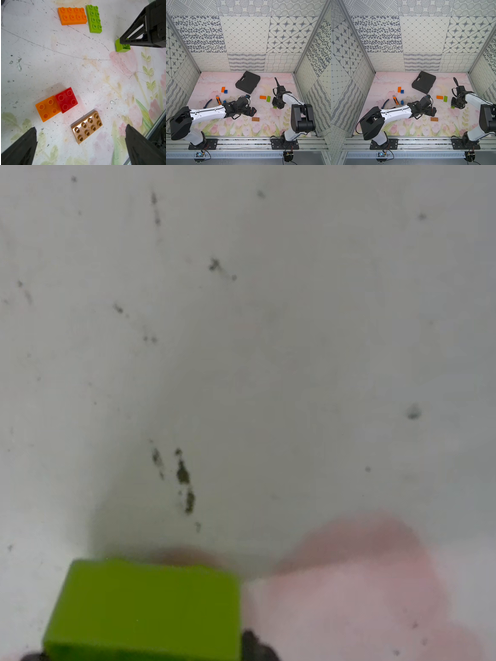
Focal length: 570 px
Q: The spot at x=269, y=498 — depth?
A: 4.3 inches
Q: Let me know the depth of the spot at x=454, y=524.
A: 4.4 inches
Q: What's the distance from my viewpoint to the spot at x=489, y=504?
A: 4.3 inches
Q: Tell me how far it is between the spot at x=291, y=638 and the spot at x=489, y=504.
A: 1.7 inches
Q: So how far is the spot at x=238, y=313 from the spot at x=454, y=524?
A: 2.1 inches
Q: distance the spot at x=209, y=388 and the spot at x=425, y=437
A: 1.5 inches
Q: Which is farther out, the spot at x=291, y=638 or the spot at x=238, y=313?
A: the spot at x=291, y=638
